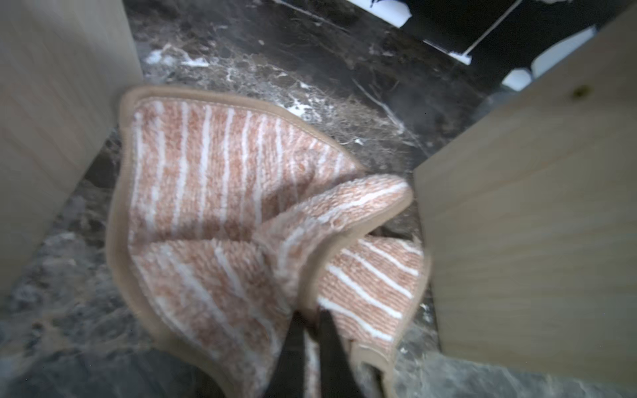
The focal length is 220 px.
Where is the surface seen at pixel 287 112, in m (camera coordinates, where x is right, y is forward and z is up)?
(-0.021, 0.183, 0.062)

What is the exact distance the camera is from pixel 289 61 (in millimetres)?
230

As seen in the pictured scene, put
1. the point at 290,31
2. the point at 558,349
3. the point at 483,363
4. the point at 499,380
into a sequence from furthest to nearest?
the point at 290,31
the point at 499,380
the point at 483,363
the point at 558,349

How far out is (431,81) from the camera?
1.082 ft

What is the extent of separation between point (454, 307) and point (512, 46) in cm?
49.6

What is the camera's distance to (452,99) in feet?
1.080

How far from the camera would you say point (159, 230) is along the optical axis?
12.3 cm

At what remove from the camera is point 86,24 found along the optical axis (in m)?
0.106

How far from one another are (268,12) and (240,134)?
0.179m

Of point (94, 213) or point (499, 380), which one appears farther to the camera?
point (499, 380)

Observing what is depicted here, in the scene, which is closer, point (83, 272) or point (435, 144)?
point (83, 272)

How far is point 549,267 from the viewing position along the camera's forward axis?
0.370 ft

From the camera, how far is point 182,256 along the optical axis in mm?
113

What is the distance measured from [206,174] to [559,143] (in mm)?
200

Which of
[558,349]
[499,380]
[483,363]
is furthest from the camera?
[499,380]

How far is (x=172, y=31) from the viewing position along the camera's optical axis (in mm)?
191

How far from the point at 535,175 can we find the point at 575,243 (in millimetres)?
37

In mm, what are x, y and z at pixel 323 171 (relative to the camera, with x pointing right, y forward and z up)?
(8, 171, 16)

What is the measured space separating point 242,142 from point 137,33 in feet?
0.407

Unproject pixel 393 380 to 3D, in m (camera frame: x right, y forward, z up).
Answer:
(0.051, 0.140, -0.110)

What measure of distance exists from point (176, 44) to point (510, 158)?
261mm

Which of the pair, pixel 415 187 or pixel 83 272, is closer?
pixel 83 272

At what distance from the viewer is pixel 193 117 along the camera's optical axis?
152 millimetres
